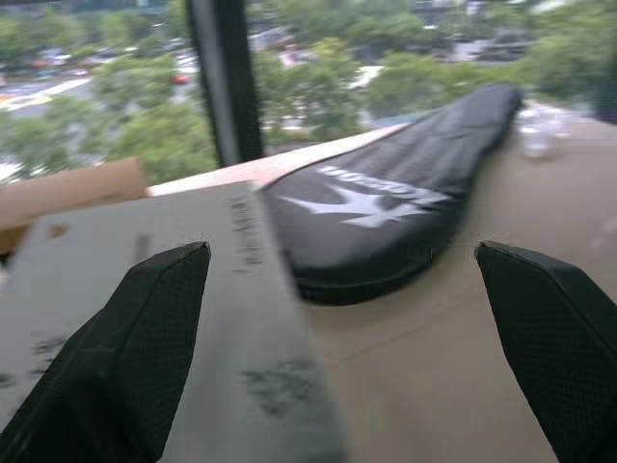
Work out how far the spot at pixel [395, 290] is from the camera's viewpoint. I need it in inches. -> Looks like 10.6 inches.
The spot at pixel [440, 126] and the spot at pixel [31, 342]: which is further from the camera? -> Farther: the spot at pixel [440, 126]
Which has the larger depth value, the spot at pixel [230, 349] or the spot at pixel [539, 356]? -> The spot at pixel [230, 349] is the more distant one.
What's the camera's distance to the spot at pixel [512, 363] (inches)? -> 3.4 inches or so.
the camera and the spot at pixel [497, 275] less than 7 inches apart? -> yes
